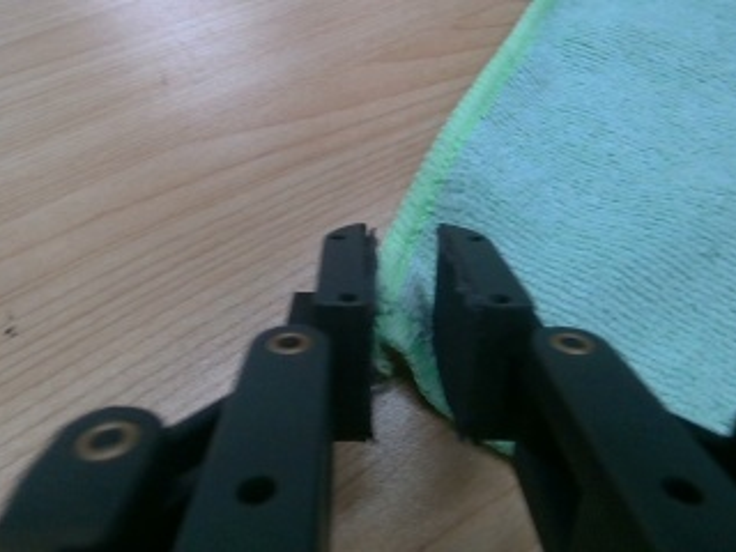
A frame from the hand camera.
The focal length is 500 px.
Prompt: What's the distance to point (x=123, y=357) from the camera position?
1) 0.200 m 2) 0.106 m 3) 0.056 m 4) 0.029 m
Response: 2)

Prompt: If I'm looking through this camera, how far away is point (x=405, y=428)?
1) 0.197 m 2) 0.101 m
Response: 2)

Prompt: Say the depth of point (x=139, y=366).
1) 0.055 m 2) 0.105 m
Response: 2)

Prompt: In three-dimensional space, how far apart are point (x=139, y=366) and the table at (x=113, y=148)?
1) 0.063 m 2) 0.034 m
Response: 1)

Prompt: So how far is point (x=405, y=428) from point (x=548, y=284)?
1) 0.013 m 2) 0.024 m 3) 0.042 m
Response: 3)

Prompt: Is the distance from the camera to point (x=385, y=484) smaller than the distance from the camera to the table at (x=113, y=148)?
1) Yes 2) No
Response: 1)

